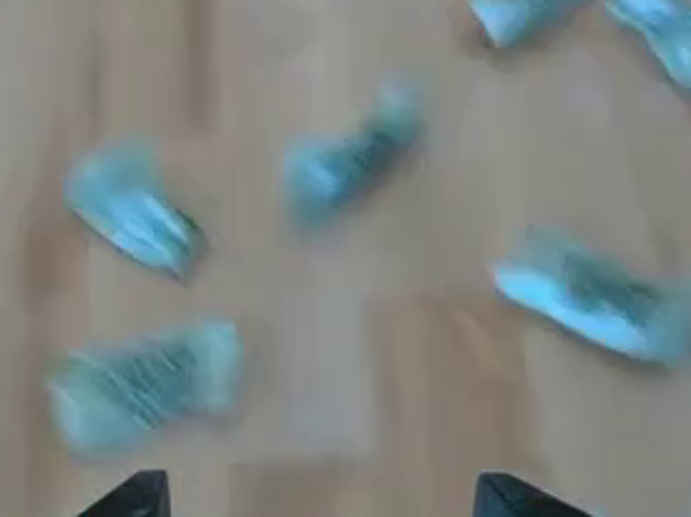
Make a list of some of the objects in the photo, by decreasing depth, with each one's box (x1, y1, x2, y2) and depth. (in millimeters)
green wrapped candy: [65, 141, 206, 279]; 275 mm
green wrapped candy: [284, 83, 425, 231]; 256 mm
green wrapped candy: [48, 319, 241, 457]; 241 mm

